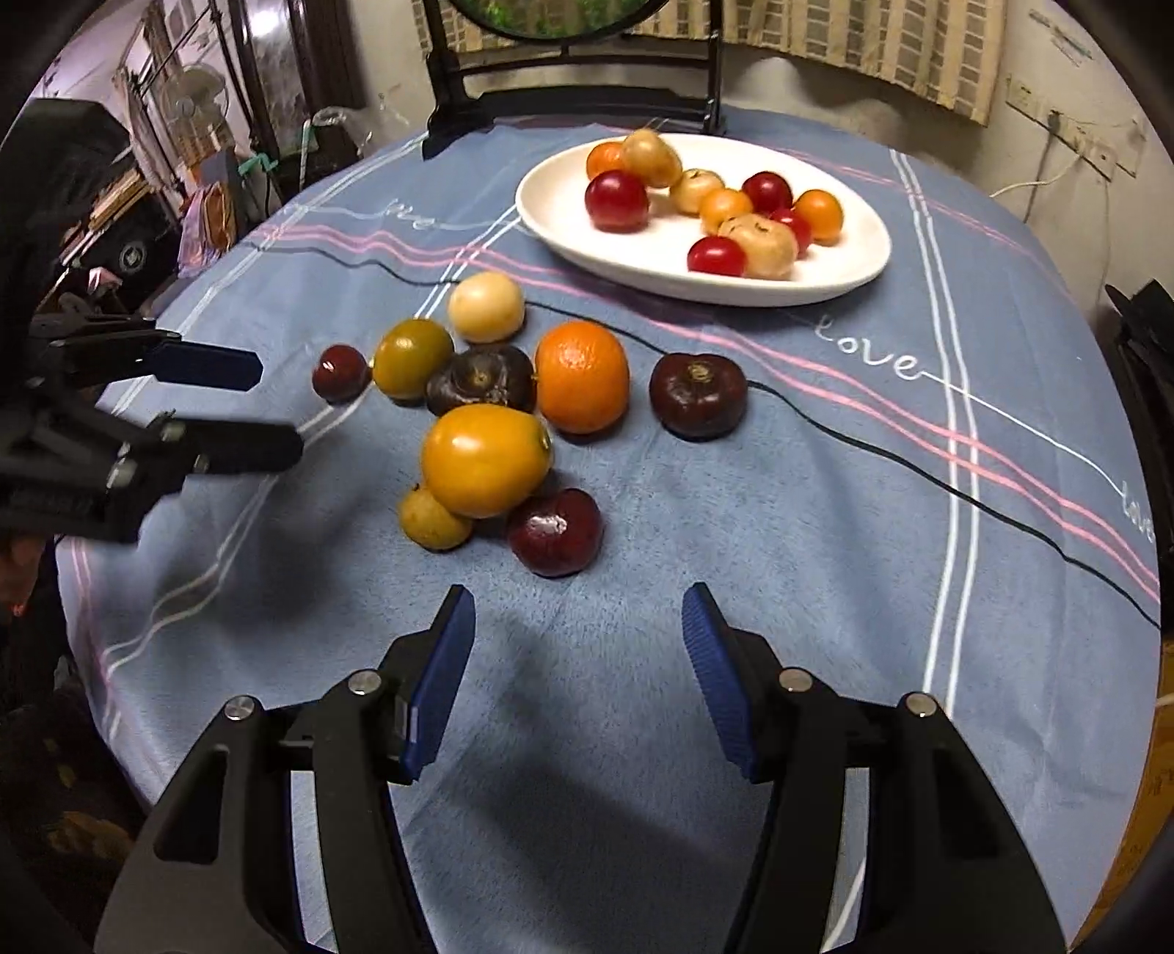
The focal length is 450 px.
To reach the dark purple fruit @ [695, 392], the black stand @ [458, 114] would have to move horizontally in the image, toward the right.
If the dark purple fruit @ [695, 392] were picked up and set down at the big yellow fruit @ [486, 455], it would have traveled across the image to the left.
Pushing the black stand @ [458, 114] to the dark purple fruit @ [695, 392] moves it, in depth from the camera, closer
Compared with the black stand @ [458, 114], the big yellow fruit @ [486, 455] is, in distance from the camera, closer.
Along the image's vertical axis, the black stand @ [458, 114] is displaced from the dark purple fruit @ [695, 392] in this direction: up.
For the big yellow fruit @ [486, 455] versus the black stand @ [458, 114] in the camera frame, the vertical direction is down.
